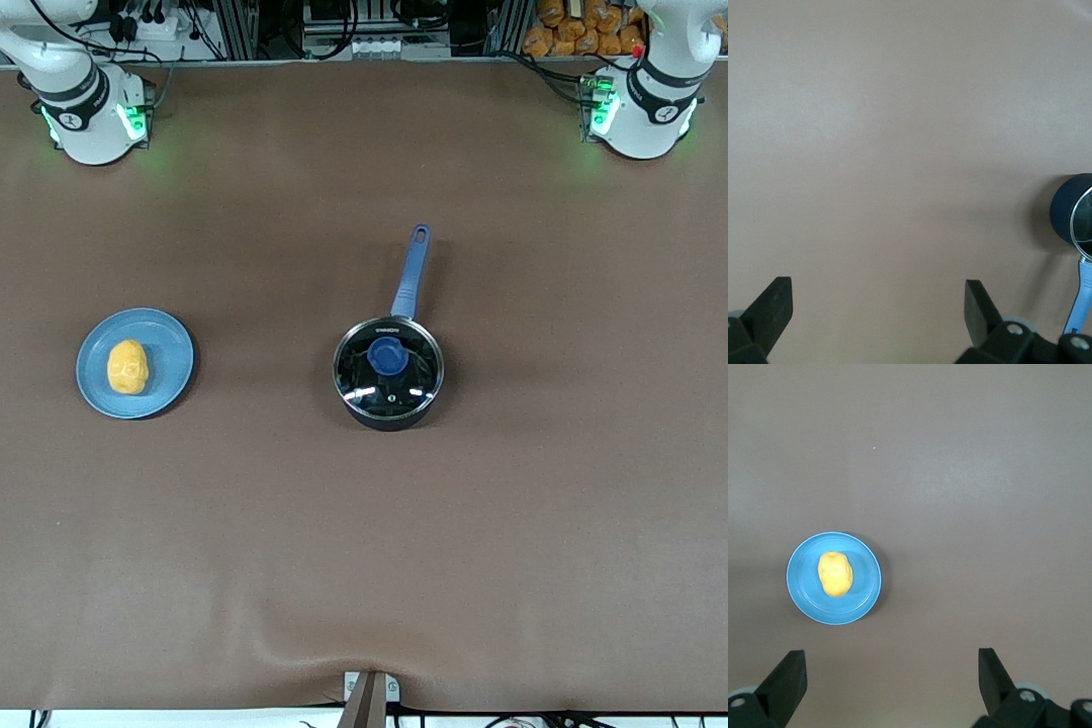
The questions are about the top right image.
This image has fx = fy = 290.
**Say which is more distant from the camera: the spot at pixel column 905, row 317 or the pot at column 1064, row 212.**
The spot at pixel column 905, row 317

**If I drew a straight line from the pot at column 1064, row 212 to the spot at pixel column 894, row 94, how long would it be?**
Approximately 40.7 centimetres

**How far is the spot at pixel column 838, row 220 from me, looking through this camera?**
Approximately 62.5 centimetres

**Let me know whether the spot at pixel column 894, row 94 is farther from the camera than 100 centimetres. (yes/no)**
No

